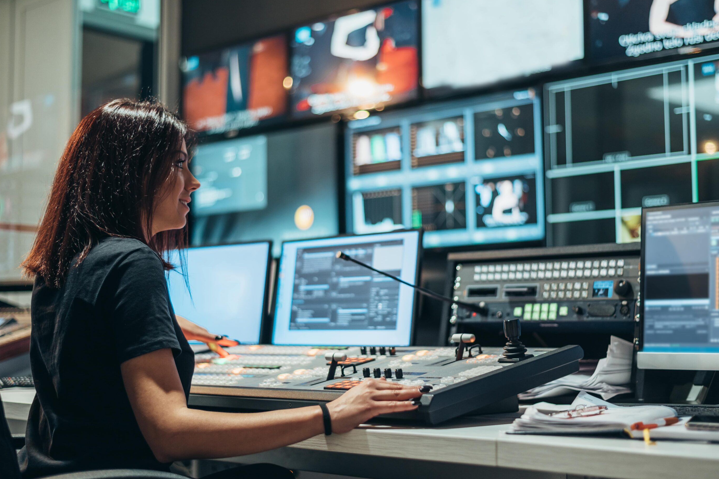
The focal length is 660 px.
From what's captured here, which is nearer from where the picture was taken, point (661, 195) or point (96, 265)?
point (96, 265)

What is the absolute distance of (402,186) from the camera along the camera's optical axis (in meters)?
2.33

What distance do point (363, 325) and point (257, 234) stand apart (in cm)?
111

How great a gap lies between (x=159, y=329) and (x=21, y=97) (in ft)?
10.3

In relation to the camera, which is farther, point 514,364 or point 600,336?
point 600,336

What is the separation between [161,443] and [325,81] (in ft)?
6.20

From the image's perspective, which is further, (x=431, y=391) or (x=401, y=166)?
(x=401, y=166)

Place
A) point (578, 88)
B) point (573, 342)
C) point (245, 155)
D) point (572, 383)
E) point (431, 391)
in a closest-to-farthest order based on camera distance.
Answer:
point (431, 391) < point (572, 383) < point (573, 342) < point (578, 88) < point (245, 155)

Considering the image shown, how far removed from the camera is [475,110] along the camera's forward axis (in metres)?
2.21

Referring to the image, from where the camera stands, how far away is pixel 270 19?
290cm

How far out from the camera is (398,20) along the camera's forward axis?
7.94 feet

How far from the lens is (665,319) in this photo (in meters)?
1.43

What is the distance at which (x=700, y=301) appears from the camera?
1.40 meters

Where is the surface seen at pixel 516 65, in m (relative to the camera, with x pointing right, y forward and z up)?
(0.52, 2.14, 0.57)

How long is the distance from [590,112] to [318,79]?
1.09 meters

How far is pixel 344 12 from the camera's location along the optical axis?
2.57 metres

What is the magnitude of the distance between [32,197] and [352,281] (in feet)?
7.89

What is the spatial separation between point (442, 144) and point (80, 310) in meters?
1.49

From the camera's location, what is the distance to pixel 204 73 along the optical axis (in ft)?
9.78

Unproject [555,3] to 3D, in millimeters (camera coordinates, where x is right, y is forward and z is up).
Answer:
(624, 2075, 751)

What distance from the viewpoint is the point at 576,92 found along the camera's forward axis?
2.04 m

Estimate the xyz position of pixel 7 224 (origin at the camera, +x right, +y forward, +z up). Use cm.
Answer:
(-172, 322, 7)

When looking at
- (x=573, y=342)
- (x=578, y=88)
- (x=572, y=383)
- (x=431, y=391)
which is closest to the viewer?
(x=431, y=391)
